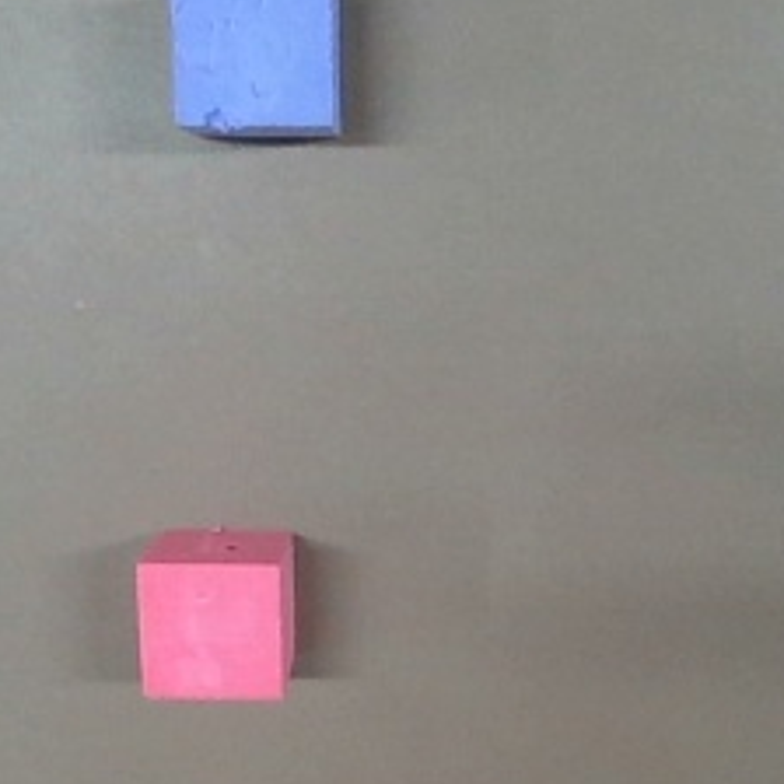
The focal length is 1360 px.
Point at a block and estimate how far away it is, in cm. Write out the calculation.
Location: (257, 22)
Opposite edges: (173, 50), (337, 50)
Apparent span = 337 - 173 = 164 px
Actual span ≈ 6.2 cm
Distance from the camera = focal length × actual span / apparent span = 1360 × 6.2 / 164 = 51.4 cm
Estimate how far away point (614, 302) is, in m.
0.59
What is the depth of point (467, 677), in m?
0.63
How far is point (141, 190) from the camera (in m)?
0.58
